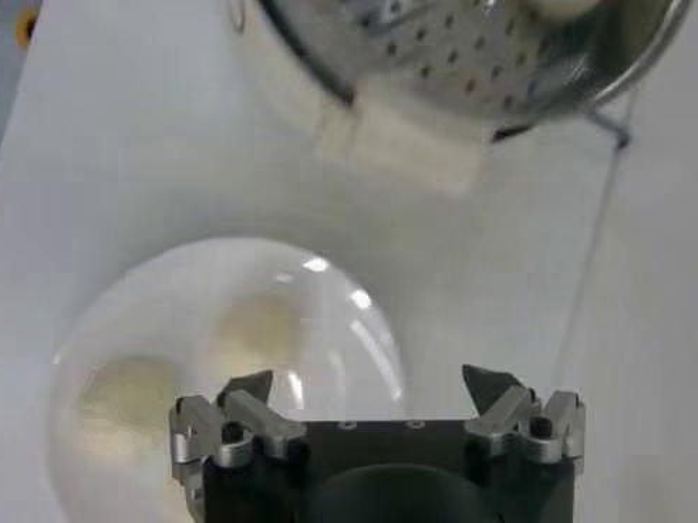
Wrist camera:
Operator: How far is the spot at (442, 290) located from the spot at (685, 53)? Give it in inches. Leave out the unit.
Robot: 15.4
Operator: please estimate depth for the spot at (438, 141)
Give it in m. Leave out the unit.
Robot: 0.260
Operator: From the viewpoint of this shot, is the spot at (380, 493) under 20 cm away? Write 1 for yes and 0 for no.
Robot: 1
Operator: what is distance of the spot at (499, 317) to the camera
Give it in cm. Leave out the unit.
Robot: 51.3
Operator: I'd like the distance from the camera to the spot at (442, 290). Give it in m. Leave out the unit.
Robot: 0.491
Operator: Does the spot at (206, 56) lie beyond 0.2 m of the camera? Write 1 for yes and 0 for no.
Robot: 1
